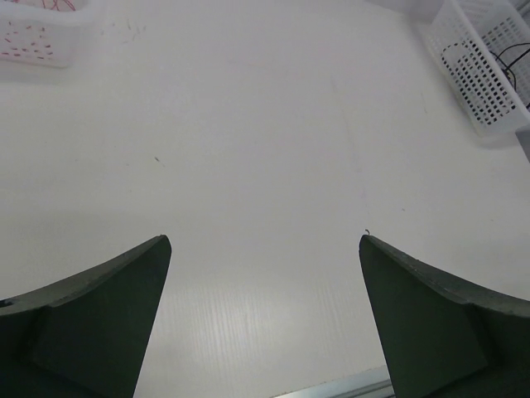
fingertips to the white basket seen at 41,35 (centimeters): 32
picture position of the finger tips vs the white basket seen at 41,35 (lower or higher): lower
